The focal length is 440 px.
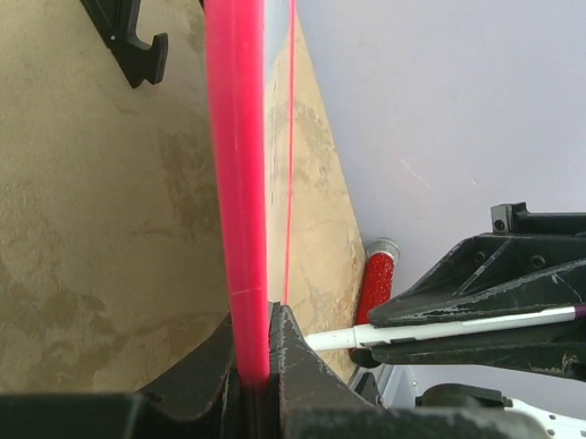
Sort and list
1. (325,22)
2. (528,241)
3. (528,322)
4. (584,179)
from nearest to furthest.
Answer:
(528,322) < (528,241) < (584,179) < (325,22)

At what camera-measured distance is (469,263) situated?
21.4cm

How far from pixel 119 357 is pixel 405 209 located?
0.525 metres

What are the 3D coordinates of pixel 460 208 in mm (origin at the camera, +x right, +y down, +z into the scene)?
(245, -16, 649)

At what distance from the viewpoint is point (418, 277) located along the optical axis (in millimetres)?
689

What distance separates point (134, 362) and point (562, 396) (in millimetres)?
693

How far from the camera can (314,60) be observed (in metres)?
0.679

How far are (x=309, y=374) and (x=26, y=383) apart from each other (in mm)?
164

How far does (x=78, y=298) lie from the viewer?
220mm

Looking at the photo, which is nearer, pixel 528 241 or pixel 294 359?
pixel 294 359

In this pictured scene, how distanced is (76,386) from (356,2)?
61.6 cm

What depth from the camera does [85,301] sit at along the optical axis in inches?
8.80

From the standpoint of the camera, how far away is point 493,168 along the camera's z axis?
2.045 ft

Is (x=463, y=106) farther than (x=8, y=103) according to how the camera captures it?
Yes

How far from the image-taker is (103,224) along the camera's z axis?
24.7 cm

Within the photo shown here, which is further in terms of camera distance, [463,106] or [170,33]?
[463,106]

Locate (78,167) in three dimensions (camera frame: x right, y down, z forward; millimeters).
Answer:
(-117, -28, 240)

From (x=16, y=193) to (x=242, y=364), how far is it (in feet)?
0.581

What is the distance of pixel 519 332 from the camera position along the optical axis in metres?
0.174

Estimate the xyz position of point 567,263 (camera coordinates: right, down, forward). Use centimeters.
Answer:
(10.4, 1.7, 16.8)

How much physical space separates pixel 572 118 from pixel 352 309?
37.7 cm

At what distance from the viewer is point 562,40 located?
0.566m

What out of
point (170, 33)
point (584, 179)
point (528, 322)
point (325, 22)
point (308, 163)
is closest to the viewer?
point (528, 322)
